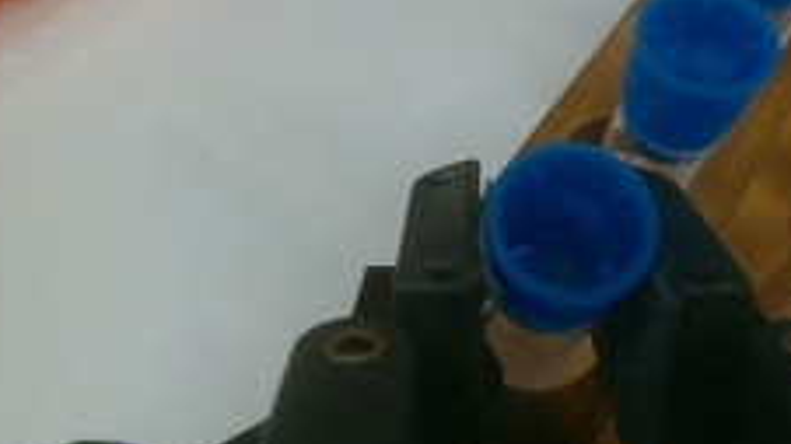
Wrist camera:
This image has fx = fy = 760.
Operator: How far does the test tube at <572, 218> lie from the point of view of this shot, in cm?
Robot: Close to 8.5 centimetres.
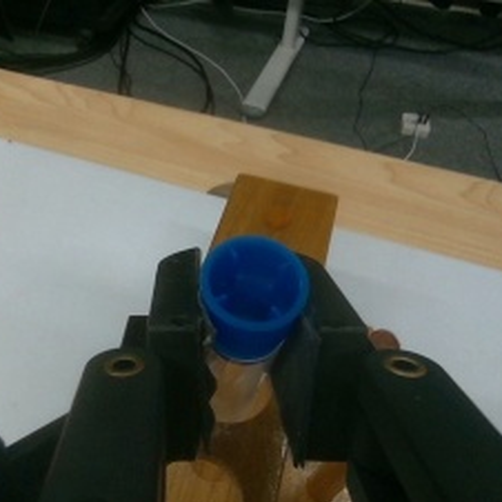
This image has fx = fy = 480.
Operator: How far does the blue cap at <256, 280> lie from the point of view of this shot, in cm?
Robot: Close to 8.8 centimetres.
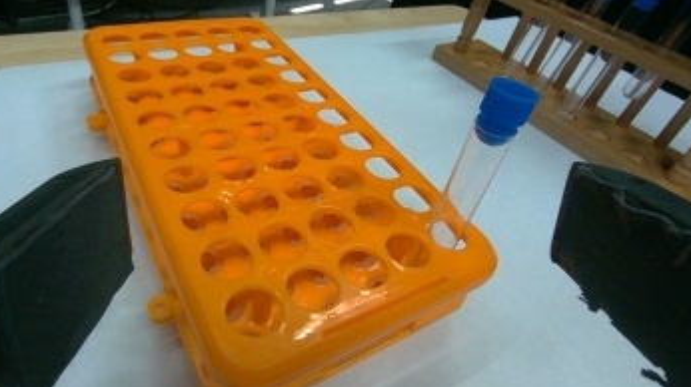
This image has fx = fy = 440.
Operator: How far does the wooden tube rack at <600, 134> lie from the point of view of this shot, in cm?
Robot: Close to 34.5 centimetres.
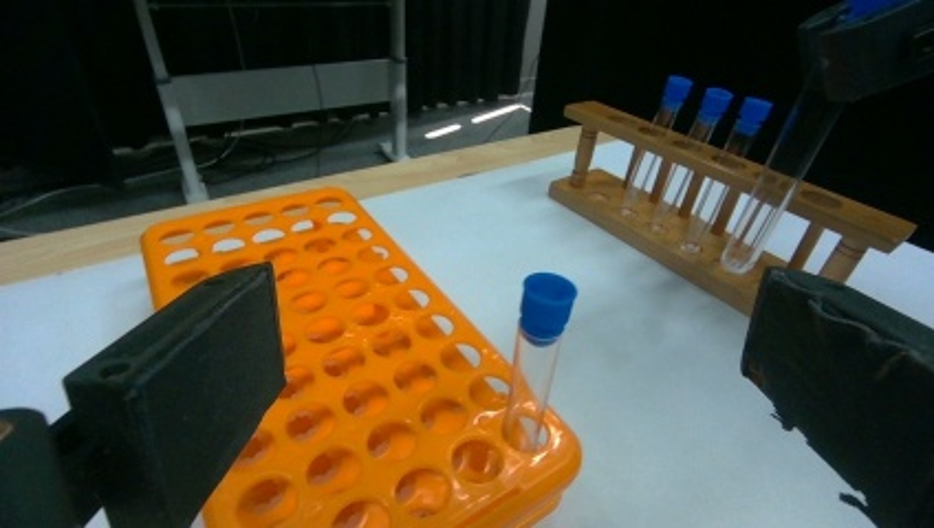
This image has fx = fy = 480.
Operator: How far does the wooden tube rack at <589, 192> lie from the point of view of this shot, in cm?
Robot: Close to 42.7 centimetres.
